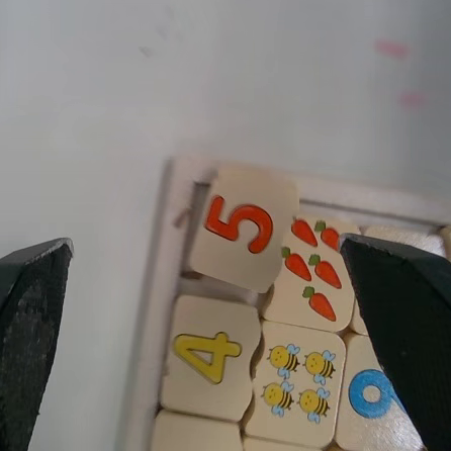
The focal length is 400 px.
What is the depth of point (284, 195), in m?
0.131
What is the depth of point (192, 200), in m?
0.133
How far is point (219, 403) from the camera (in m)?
0.124
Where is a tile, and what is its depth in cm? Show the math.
Location: (213, 344)
Opposite edges: (202, 415), (221, 300)
Apparent size = sqrt((221 - 202)^2 + (415 - 300)^2) = 117 px
Actual size: about 3.6 cm
Distance from the camera = focal length * actual size / apparent size = 400 * 3.6 / 117 = 12.3 cm
